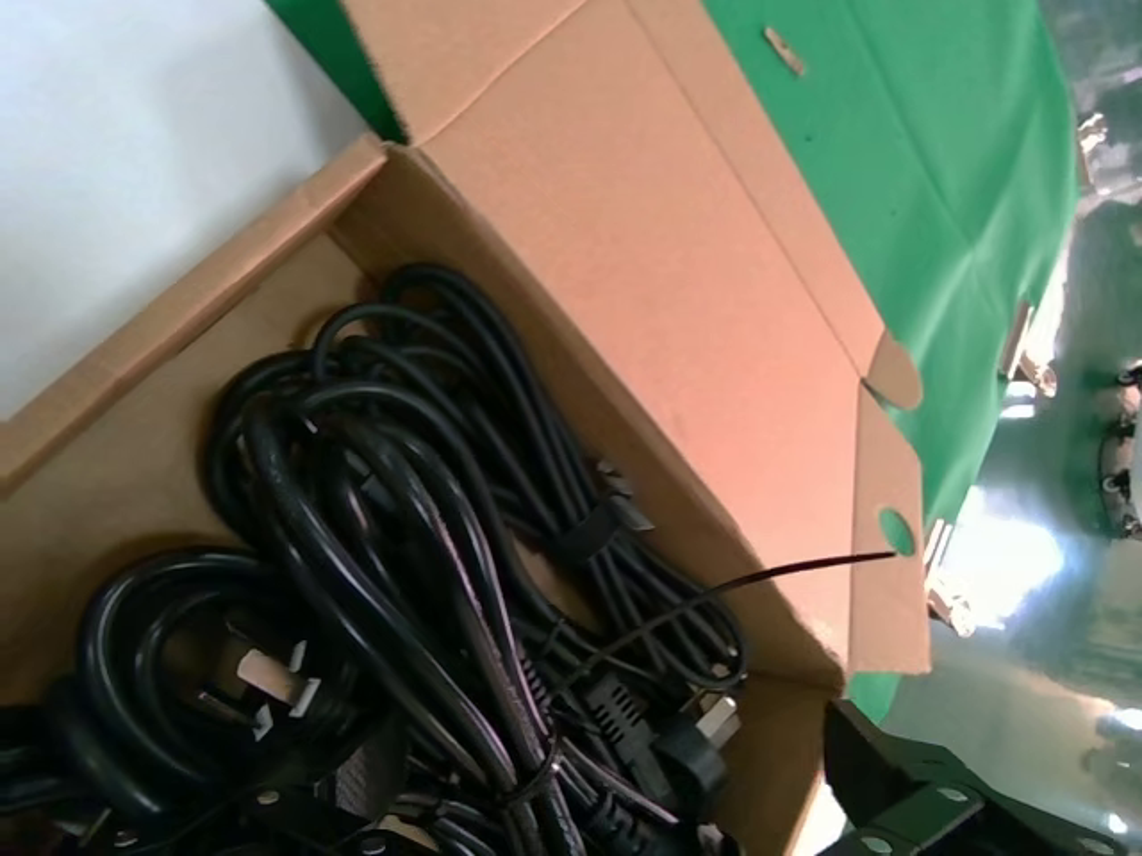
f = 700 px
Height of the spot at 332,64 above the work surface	0.0 cm
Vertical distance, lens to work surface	20.7 cm
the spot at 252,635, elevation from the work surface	1.8 cm
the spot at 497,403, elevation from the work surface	3.1 cm
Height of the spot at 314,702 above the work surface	3.7 cm
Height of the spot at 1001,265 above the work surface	0.0 cm
